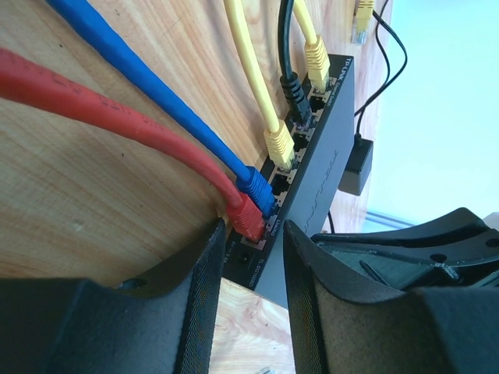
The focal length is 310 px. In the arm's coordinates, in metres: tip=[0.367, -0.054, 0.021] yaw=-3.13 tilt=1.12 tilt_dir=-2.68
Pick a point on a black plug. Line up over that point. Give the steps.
Black plug: pixel (300, 111)
Spot straight below the gripper: (252, 230)
Error right in the picture ~ 0.052 m
Error up in the picture ~ 0.049 m
Picture right, in the arm's axes = (cos(yaw), sin(yaw)) = (cos(-3.13), sin(-3.13)) = (-1.000, -0.012)
Picture up, in the arm's axes = (-sin(yaw), cos(yaw)) = (0.012, -1.000)
Move = error right * picture right + error up * picture up = 0.052 * (-1.000, -0.012) + 0.049 * (0.012, -1.000) = (-0.051, -0.050) m
Goal = tip + move = (0.367, -0.054) + (-0.051, -0.050) = (0.316, -0.104) m
Length of the move = sqrt((-0.051)**2 + (-0.050)**2) = 0.071 m
Lined up before the move (within 0.02 m)? 0.071 >= 0.02, so no
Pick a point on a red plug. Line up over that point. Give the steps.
Red plug: pixel (246, 220)
Spot straight below the gripper: (252, 230)
Error right in the picture ~ -0.008 m
Error up in the picture ~ 0.012 m
Picture right, in the arm's axes = (cos(yaw), sin(yaw)) = (cos(-3.13), sin(-3.13)) = (-1.000, -0.012)
Picture up, in the arm's axes = (-sin(yaw), cos(yaw)) = (0.012, -1.000)
Move = error right * picture right + error up * picture up = -0.008 * (-1.000, -0.012) + 0.012 * (0.012, -1.000) = (0.008, -0.012) m
Goal = tip + move = (0.367, -0.054) + (0.008, -0.012) = (0.375, -0.066) m
Length of the move = sqrt(0.008**2 + (-0.012)**2) = 0.014 m
Lined up before the move (within 0.02 m)? 0.014 < 0.02, so yes
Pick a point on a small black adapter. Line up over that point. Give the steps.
Small black adapter: pixel (357, 171)
Spot straight below the gripper: (252, 230)
Error right in the picture ~ 0.225 m
Error up in the picture ~ -0.049 m, after correcting for the viewing angle (in raw pixels, the point is above the landing spot)
Picture right, in the arm's axes = (cos(yaw), sin(yaw)) = (cos(-3.13), sin(-3.13)) = (-1.000, -0.012)
Picture up, in the arm's axes = (-sin(yaw), cos(yaw)) = (0.012, -1.000)
Move = error right * picture right + error up * picture up = 0.225 * (-1.000, -0.012) + (-0.049) * (0.012, -1.000) = (-0.226, 0.046) m
Goal = tip + move = (0.367, -0.054) + (-0.226, 0.046) = (0.141, -0.008) m
Length of the move = sqrt((-0.226)**2 + 0.046**2) = 0.231 m
Lined up before the move (within 0.02 m)? 0.231 >= 0.02, so no
